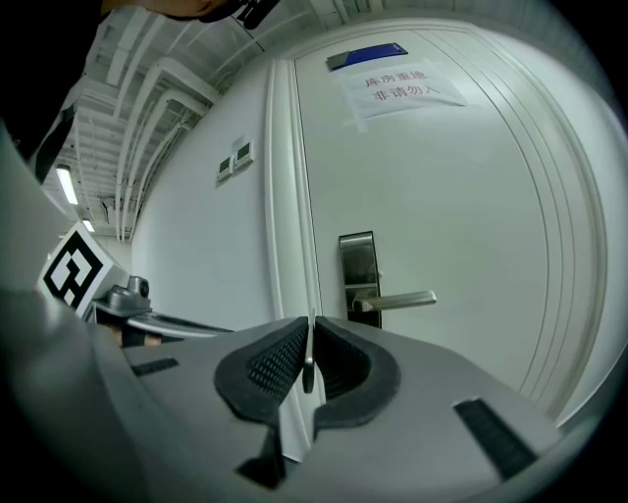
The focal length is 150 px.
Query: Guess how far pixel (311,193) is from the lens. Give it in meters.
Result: 0.341
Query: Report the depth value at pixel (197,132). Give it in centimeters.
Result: 71.3
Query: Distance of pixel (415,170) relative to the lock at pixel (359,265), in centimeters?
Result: 22.8
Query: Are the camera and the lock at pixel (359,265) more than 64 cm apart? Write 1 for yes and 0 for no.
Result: 0
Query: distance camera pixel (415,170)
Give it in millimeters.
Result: 247
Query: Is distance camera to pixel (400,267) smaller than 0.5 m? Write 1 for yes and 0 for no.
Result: 1
